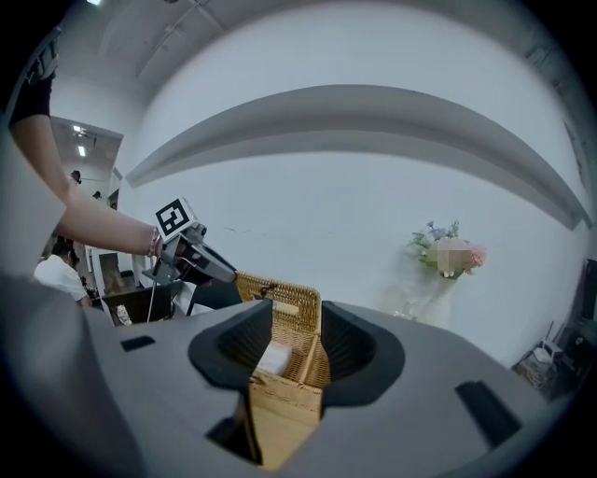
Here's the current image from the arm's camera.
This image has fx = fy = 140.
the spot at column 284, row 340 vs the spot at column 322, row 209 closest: The spot at column 284, row 340.
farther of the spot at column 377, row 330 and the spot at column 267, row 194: The spot at column 267, row 194.
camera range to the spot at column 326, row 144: 0.47 m.
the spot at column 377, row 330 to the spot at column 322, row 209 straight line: 0.45 m.
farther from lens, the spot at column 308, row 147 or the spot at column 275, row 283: The spot at column 308, row 147.
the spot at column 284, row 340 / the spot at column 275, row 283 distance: 0.16 m.
